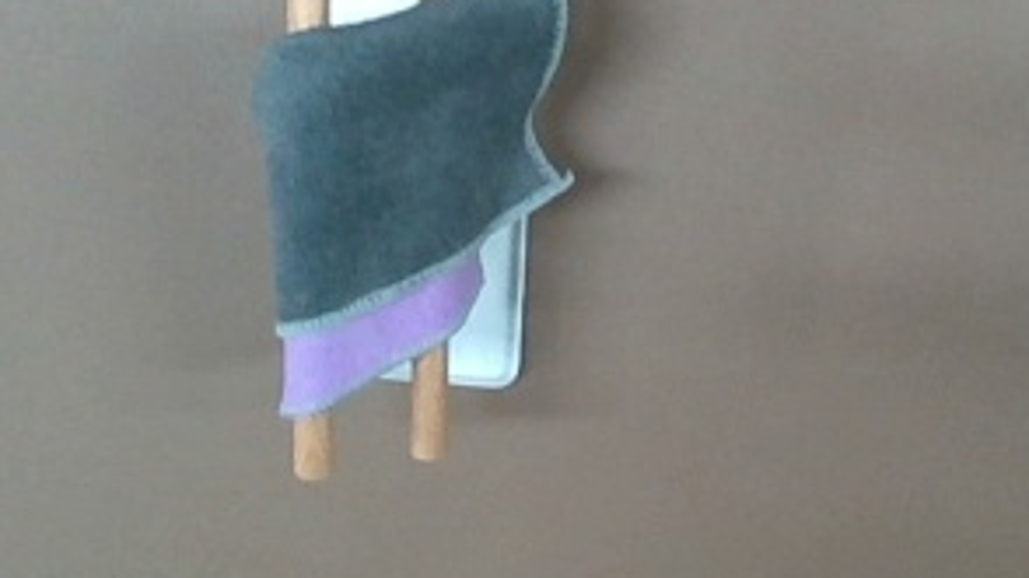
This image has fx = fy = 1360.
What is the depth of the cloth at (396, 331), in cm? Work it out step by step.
True span: about 8.1 cm
Edge pixels: (284, 383), (478, 295)
Span in the image = sqrt((478 - 284)^2 + (383 - 295)^2) = 213 px
Depth = focal length * true span / span in the image = 1360 * 8.1 / 213 = 51.7 cm
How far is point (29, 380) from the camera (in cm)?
63.7
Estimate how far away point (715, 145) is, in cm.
60.8
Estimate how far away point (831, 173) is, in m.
0.609
